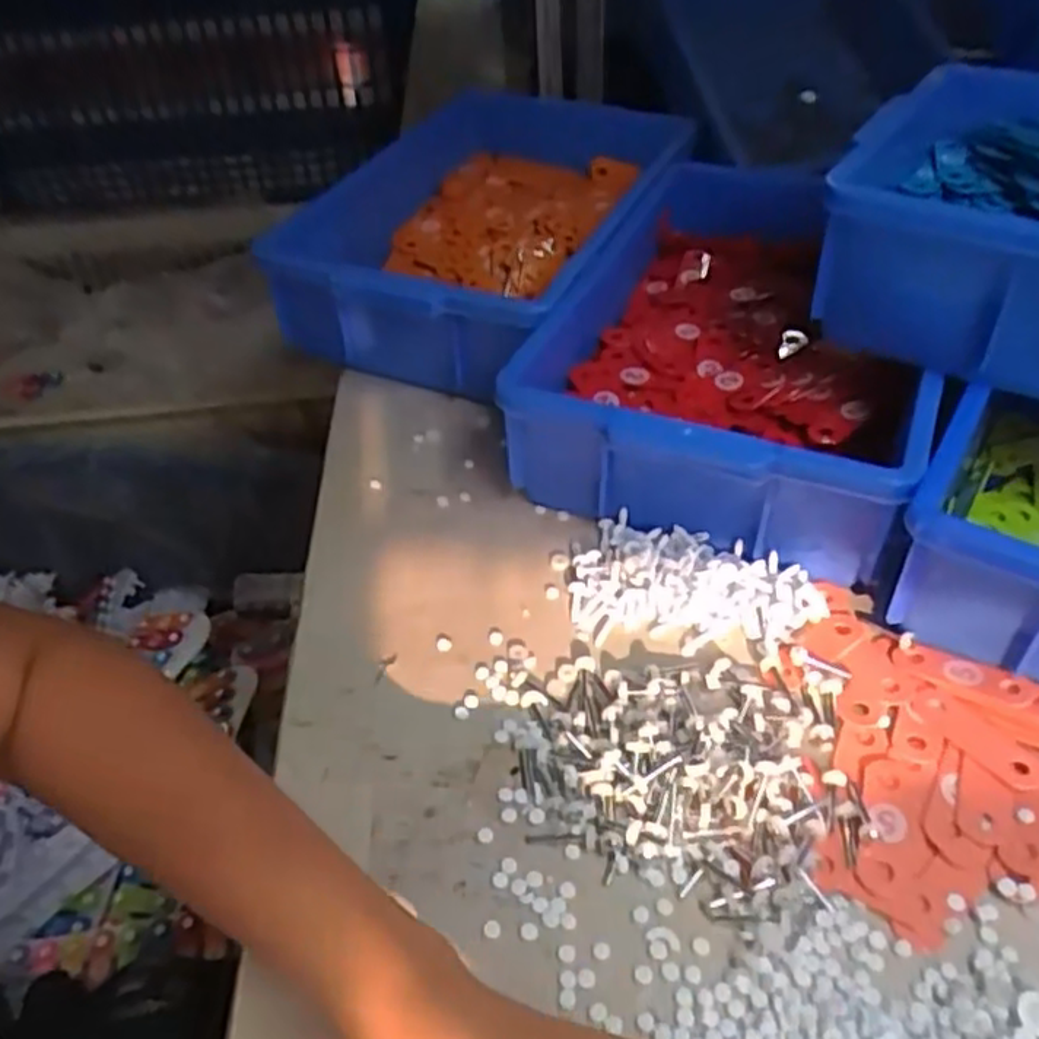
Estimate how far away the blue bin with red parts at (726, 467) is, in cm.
61.8
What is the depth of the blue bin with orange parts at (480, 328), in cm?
70.3
